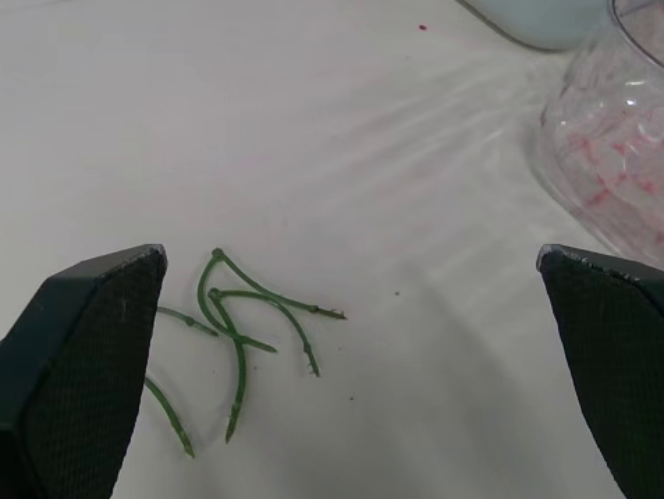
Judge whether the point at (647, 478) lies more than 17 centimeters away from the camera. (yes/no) no
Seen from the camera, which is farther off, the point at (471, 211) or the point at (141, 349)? the point at (471, 211)
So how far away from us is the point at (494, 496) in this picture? approx. 15.7 centimeters
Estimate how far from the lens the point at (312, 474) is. approx. 15.4 centimeters
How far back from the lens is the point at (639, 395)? approx. 7.6 centimeters
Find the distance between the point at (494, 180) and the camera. approx. 24.0 centimeters
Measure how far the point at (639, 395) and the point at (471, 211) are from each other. approx. 15.6 centimeters
